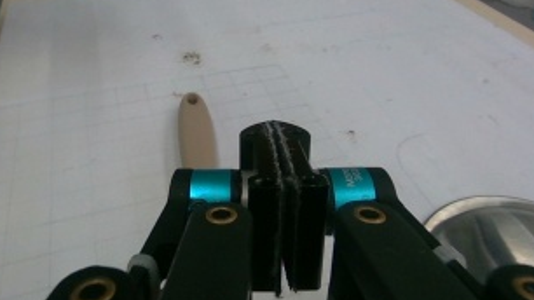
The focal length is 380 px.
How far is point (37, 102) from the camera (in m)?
0.295
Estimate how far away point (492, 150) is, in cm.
27.0
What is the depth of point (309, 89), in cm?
31.6
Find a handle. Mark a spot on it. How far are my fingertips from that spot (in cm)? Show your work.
Where the fingertips would meet: at (262, 162), depth ≈ 11.2 cm
Handle: at (199, 131), depth ≈ 25.2 cm
Forward = object depth − fingertip depth = 25.2 − 11.2 = 14.0 cm
Right of the fingertips ≈ -3.0 cm
Down from the fingertips ≈ -1.2 cm
Straight-line distance = √(forward² + right² + down²) = √(14.0² + (-3.0)² + (-1.2)²) = 14.4 cm
